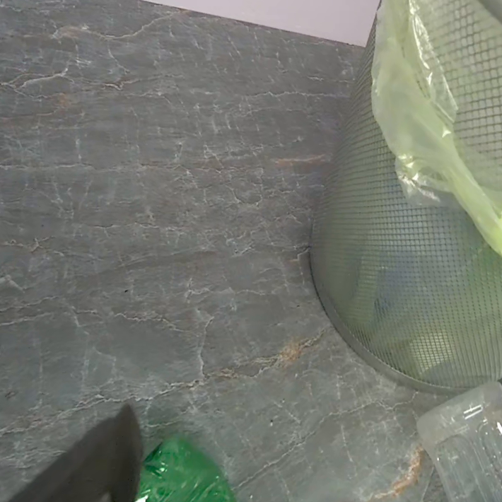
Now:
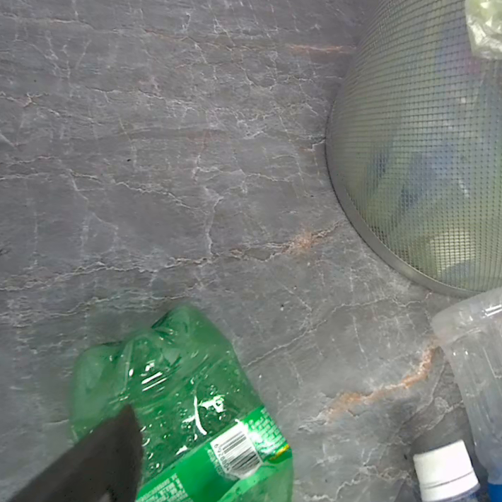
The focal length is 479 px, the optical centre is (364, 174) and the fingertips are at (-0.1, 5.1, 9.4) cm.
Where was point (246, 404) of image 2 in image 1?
out of view
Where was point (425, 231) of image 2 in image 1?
[402, 336]
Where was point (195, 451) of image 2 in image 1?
out of view
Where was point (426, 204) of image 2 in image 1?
[399, 312]
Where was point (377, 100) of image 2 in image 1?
[345, 223]
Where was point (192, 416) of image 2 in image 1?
out of view
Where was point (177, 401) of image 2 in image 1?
out of view
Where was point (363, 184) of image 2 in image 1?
[343, 294]
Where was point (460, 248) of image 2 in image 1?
[437, 350]
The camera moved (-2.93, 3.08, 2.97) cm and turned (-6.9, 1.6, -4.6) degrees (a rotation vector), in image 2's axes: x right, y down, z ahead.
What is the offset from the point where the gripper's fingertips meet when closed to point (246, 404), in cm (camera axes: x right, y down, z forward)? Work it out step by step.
Match in image 1: out of view, so can't triangulate
Depth ≈ 24.8 cm
Right of the camera ≈ -6.1 cm
Down from the camera ≈ 11.1 cm
From the fingertips = (right, down, depth) - fingertips = (-6.1, 11.1, 24.8) - (-0.1, 5.1, 9.4) = (-6.0, 6.0, 15.4) cm
Would closing now pinch that exact spot? no
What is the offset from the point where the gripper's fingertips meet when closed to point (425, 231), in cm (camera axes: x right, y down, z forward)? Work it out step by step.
Match in image 1: (402, 336)
Lens distortion: small
Without the rotation = (402, 336) rotated by (6.9, -1.6, 4.6) degrees = (377, 276)
Disparity in x = 377 - 425 = -48 px
Pixels from centre = 377 - 364 = 13 px
Depth = (focal length × move right - pixels from centre × move ahead) / disparity = (479 × (-2.93) - 13 × 2.97) / (-48) = (-1403.47 - 38.61) / (-48) = -1442.08 / (-48) = 30.0 cm
Right of the camera ≈ 3.8 cm
Down from the camera ≈ 3.3 cm
From the fingertips = (right, down, depth) - fingertips = (3.8, 3.3, 30.0) - (-0.1, 5.1, 9.4) = (3.9, -1.8, 20.6) cm
Would closing now pinch that exact spot? no
